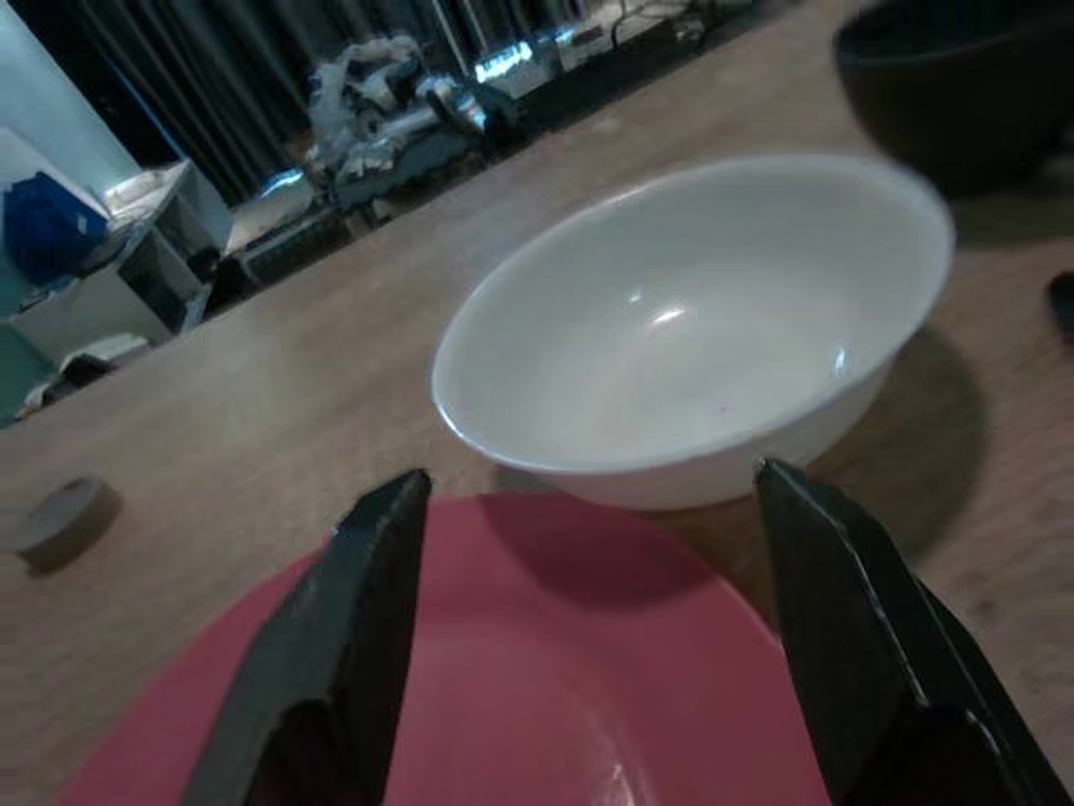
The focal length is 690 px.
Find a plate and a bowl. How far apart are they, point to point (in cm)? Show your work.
Plate: pixel (502, 707), depth ≈ 16.5 cm
Bowl: pixel (690, 353), depth ≈ 22.5 cm
Difference in the image plane ≈ 10.7 cm
Depth difference = 22.5 − 16.5 = 6.0 cm
Distance = √(difference in the image plane² + depth difference²) = √(10.7² + 6.0²) = 12.3 cm
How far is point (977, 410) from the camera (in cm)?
17.2
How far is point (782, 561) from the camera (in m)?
0.10
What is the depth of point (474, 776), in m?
0.16
